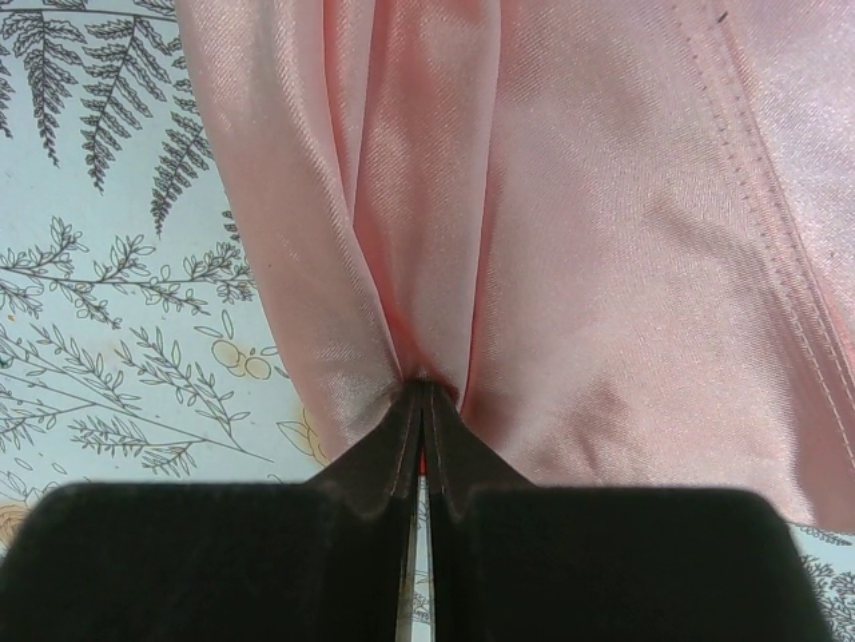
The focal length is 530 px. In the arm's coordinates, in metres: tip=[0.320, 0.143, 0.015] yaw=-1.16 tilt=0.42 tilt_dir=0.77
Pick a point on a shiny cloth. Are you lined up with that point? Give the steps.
Shiny cloth: pixel (568, 210)
Spot straight below the gripper: (423, 392)
Error right in the picture ≈ 0.034 m
Error up in the picture ≈ 0.055 m
Picture right, in the arm's axes = (cos(yaw), sin(yaw)) = (cos(-1.16), sin(-1.16)) = (0.399, -0.917)
Picture up, in the arm's axes = (-sin(yaw), cos(yaw)) = (0.917, 0.399)
Move = error right × picture right + error up × picture up = 0.034 × (0.399, -0.917) + 0.055 × (0.917, 0.399) = (0.064, -0.009) m
New position = tip + move = (0.320, 0.143) + (0.064, -0.009) = (0.384, 0.134) m
Distance to move = √(0.064² + (-0.009)²) = 0.065 m
Lined up (within 0.02 m)? 0.065 ≥ 0.02, so no
